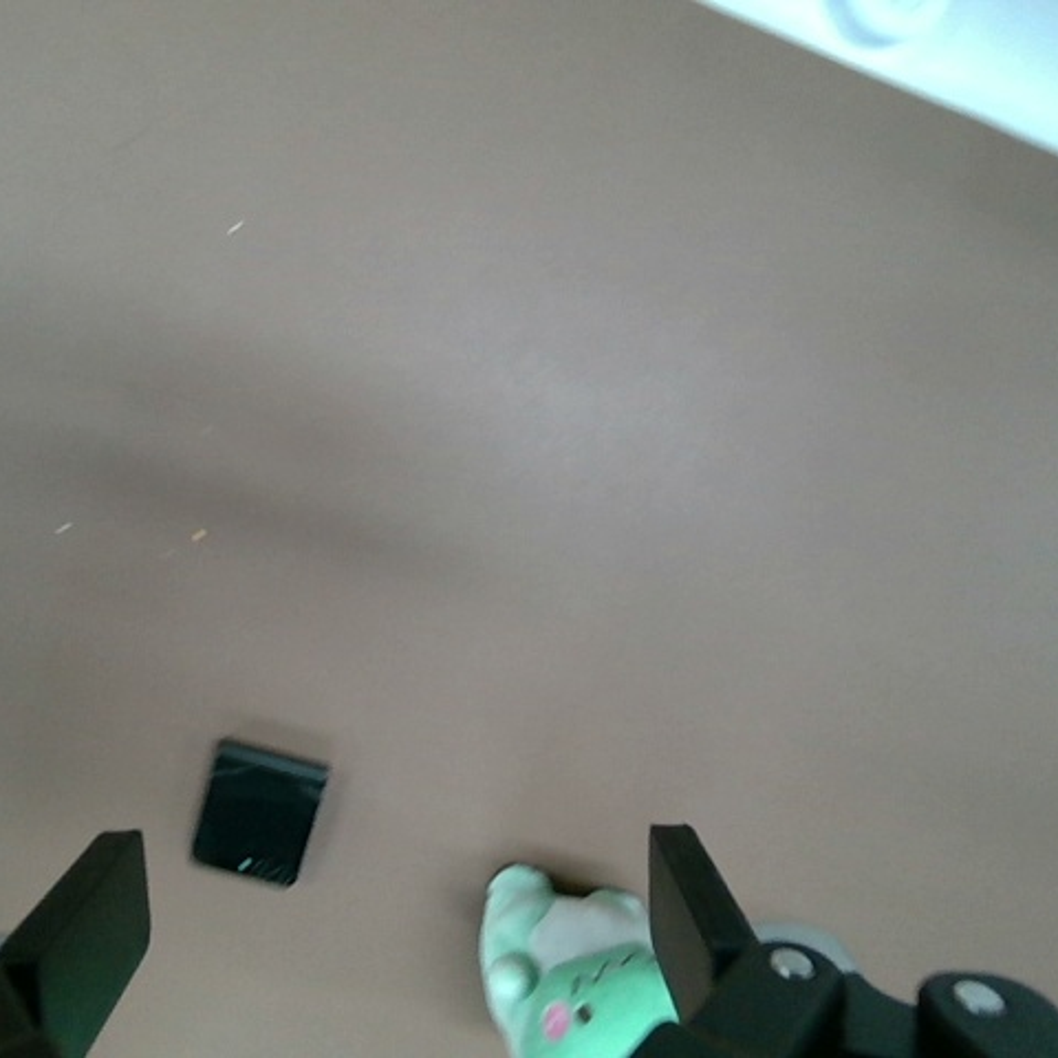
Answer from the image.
Question: To get the phone out of the picture by the shortest sideways route, do I slide it left or right?
Answer: left

Question: Moving from the plush to the phone, does the horizontal pixel coordinate increase?
Answer: no

